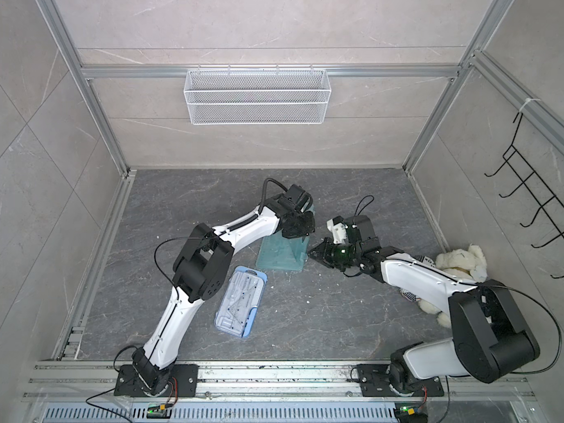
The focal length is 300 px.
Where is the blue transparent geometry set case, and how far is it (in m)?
(235, 313), 0.843 m
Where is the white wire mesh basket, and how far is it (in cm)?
(278, 101), 90.2 cm
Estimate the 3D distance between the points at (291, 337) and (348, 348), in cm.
15.3
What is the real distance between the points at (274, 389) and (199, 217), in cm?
58.1
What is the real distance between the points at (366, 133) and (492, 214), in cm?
48.0
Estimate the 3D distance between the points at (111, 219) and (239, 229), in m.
0.716
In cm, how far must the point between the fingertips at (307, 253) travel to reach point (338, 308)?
17.8
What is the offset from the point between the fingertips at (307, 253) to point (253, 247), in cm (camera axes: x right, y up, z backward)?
-16.1, -0.1, -10.1
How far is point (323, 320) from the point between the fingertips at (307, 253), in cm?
19.0
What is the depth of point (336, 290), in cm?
90.4
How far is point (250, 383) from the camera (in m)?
0.762
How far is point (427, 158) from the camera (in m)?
1.194
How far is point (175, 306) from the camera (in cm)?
60.5
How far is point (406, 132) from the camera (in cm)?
114.2
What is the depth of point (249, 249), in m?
0.994
